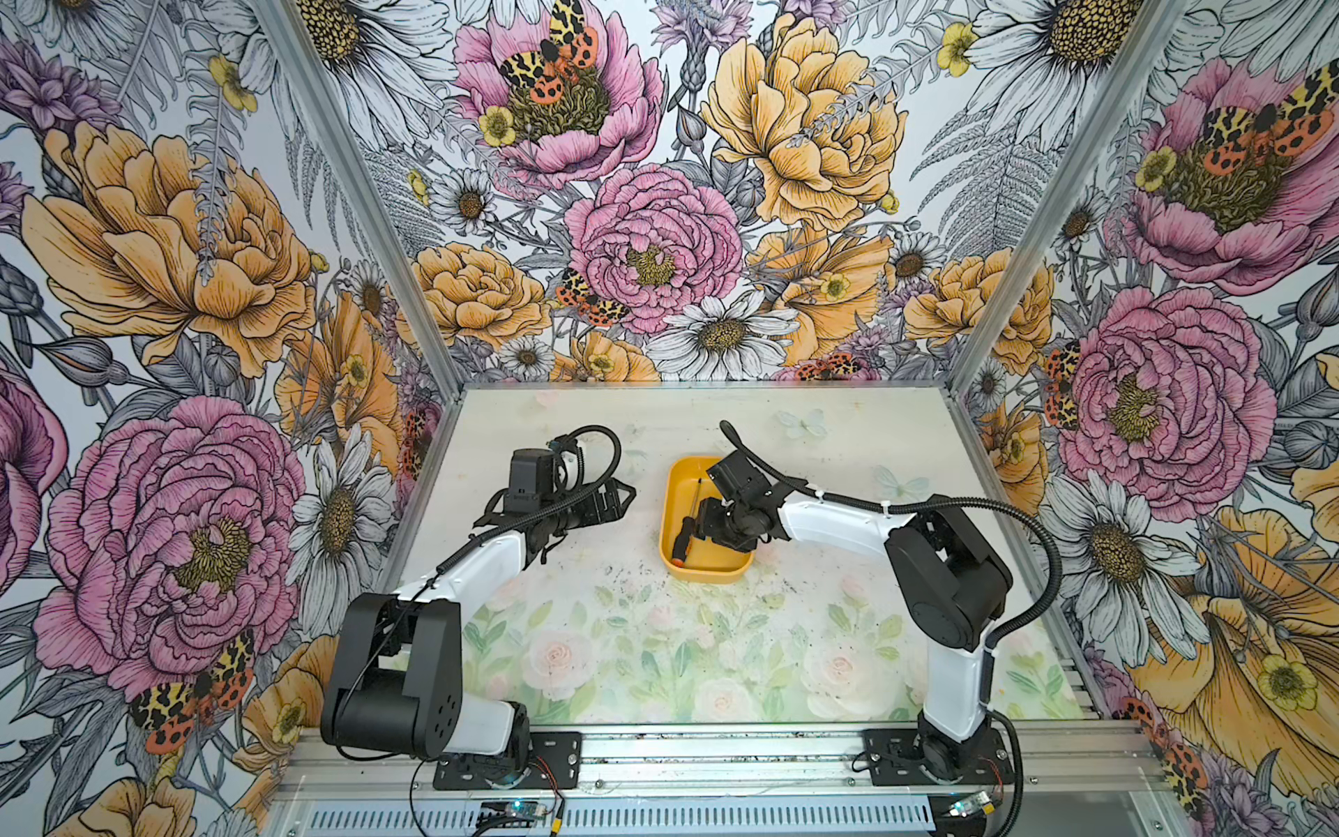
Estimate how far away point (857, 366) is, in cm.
125.6
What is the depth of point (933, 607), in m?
0.516
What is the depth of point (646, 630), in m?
0.875
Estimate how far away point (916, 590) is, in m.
0.524
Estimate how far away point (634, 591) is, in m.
0.919
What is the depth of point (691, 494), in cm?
103.9
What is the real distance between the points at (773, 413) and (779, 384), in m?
0.136
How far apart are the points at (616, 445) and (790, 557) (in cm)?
41.3
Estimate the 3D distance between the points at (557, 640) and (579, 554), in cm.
15.4
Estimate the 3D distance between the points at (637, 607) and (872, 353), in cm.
77.1
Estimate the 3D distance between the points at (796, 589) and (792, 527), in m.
0.286
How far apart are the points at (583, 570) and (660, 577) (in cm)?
13.9
